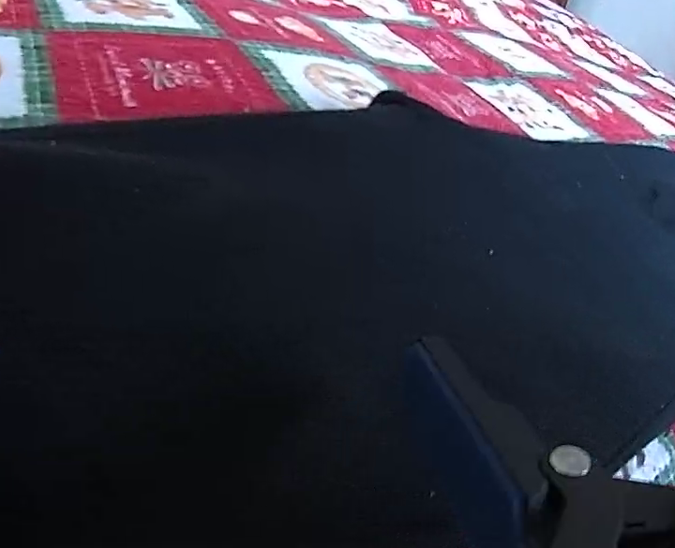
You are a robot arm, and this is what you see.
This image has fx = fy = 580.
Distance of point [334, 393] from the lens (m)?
0.137
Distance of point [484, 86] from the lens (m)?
0.405
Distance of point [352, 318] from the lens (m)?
0.154
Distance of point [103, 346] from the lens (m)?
0.117
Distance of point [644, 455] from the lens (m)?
0.193
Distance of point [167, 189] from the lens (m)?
0.149
